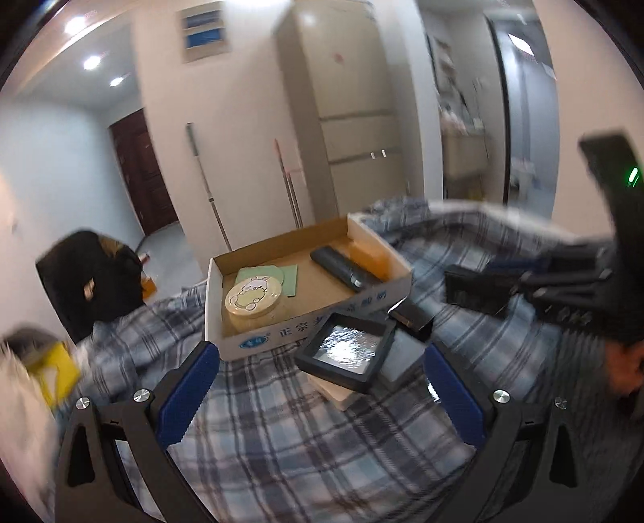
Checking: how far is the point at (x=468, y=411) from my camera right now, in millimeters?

That's 64 millimeters.

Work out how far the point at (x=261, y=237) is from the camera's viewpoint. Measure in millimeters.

The camera is 1760 millimeters from the point at (x=261, y=237).

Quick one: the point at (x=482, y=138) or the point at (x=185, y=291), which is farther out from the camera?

The point at (x=482, y=138).

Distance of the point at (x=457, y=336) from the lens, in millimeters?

Estimated at 228 millimeters.

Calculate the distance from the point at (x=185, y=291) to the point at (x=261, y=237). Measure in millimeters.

Best guess: 1429 millimeters.

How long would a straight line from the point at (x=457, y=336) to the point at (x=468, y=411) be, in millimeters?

I get 189 millimeters.

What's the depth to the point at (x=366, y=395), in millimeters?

Maybe 198 millimeters.

